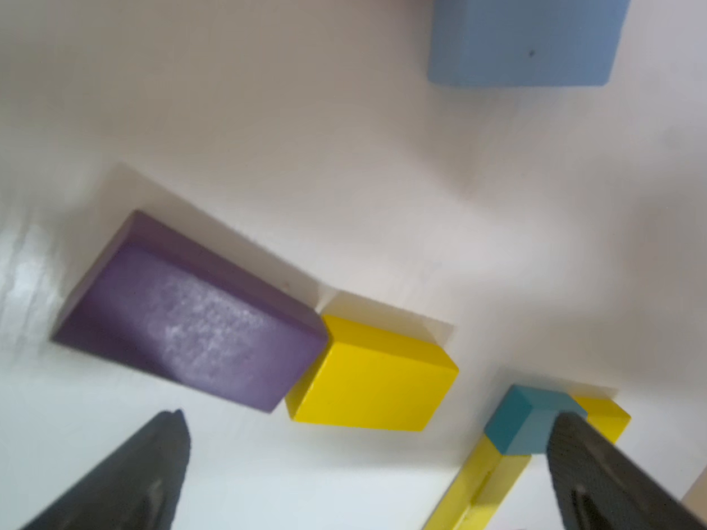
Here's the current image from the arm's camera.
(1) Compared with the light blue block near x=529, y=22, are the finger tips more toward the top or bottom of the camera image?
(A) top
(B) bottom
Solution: (B)
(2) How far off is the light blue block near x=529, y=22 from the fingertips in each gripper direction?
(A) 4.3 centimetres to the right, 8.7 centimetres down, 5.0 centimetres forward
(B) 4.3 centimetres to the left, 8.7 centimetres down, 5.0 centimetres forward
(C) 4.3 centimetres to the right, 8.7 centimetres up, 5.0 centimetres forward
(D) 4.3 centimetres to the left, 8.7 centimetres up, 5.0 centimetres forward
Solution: (C)
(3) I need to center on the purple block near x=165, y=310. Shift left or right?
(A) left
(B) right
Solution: (A)
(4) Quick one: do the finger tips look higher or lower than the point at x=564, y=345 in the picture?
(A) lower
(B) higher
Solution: (A)
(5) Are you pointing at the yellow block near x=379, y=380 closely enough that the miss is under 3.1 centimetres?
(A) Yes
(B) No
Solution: (A)
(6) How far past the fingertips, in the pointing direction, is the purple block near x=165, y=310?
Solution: 0.8 centimetres.
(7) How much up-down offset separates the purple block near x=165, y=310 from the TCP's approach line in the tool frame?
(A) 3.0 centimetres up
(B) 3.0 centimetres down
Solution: (A)
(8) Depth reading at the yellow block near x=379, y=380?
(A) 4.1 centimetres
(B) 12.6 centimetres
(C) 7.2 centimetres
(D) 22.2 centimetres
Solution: (B)
